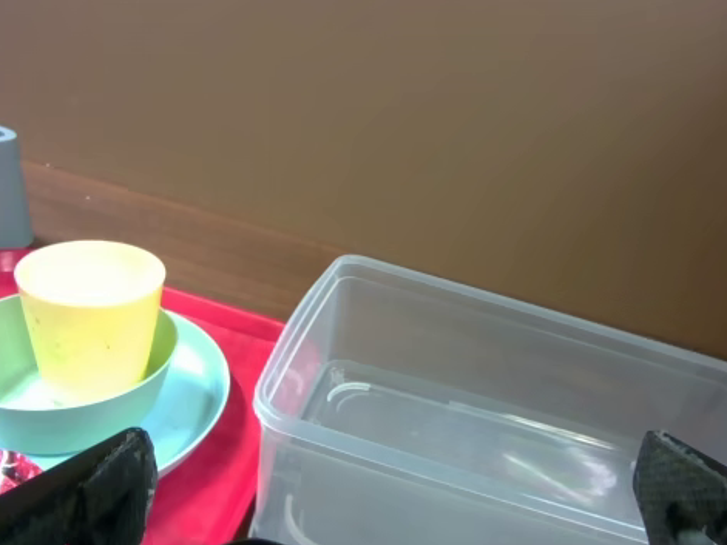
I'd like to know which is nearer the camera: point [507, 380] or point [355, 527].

point [355, 527]

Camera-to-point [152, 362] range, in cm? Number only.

31.9

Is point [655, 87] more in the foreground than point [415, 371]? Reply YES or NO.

NO

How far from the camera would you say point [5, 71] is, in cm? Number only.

61.7

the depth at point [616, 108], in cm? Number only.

52.0

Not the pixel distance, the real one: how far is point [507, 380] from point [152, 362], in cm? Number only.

25.4

